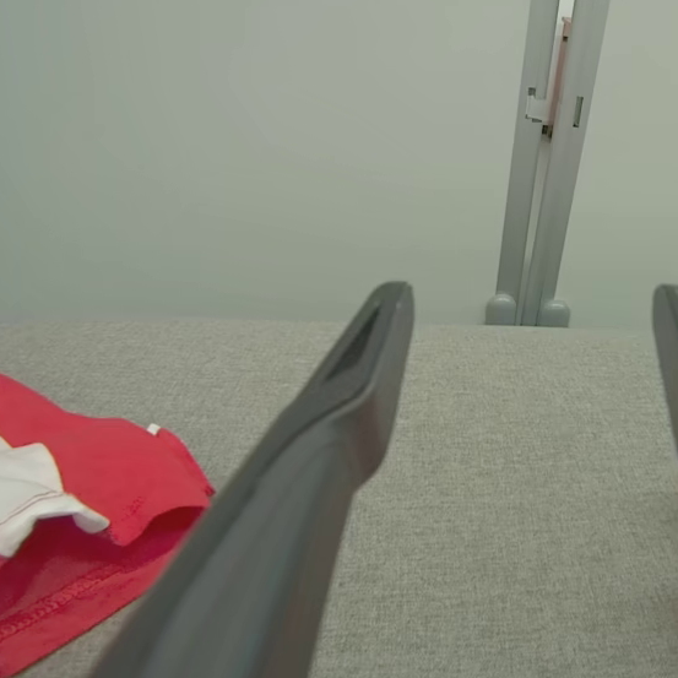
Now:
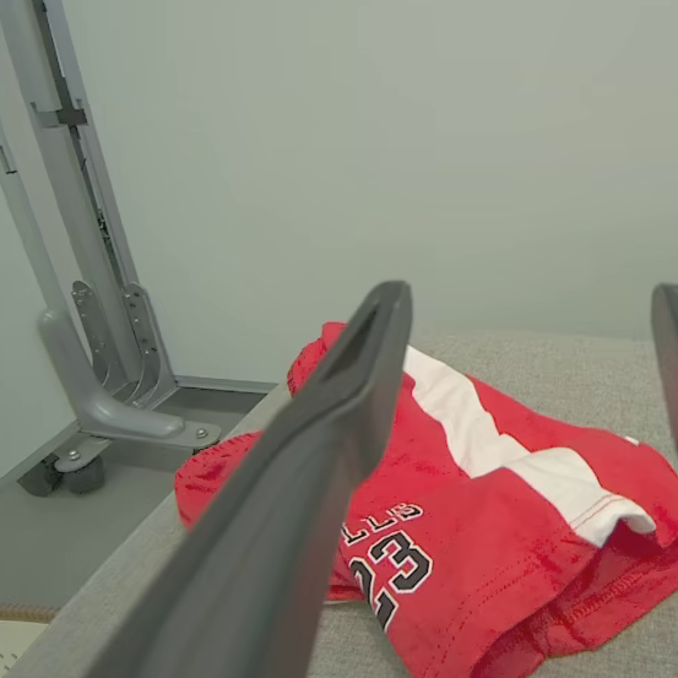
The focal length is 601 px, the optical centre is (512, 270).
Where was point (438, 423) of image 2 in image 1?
out of view
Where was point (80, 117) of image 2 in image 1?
out of view
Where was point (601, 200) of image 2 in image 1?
[259, 171]
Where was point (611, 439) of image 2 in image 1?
[122, 429]
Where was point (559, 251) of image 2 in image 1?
[216, 227]
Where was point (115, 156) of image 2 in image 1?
out of view
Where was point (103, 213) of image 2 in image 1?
out of view
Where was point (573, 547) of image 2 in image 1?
out of view
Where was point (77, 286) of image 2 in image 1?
out of view
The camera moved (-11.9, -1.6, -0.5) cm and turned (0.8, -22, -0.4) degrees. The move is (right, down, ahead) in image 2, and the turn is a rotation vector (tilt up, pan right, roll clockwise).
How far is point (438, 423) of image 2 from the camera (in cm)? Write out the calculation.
Same point in image 1: out of view, so can't triangulate
Depth by eye ≈ 35.7 cm
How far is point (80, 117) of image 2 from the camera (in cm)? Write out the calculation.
Same point in image 1: out of view, so can't triangulate
Depth by eye ≈ 79.7 cm
